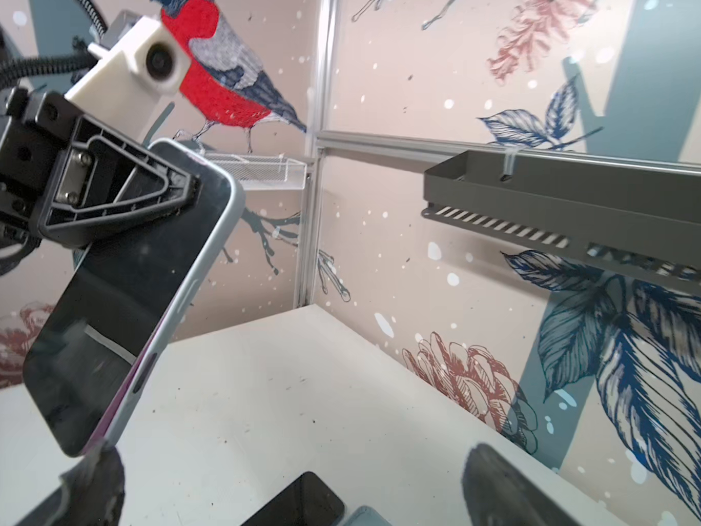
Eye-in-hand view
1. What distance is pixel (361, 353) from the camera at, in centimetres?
77.2 centimetres.
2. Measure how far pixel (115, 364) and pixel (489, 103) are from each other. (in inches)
24.7 inches.
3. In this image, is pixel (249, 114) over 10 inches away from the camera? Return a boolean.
True
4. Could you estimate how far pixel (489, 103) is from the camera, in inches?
23.7 inches.
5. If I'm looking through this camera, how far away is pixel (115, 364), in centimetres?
15.0 centimetres.
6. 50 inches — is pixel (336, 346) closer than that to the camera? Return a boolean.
True
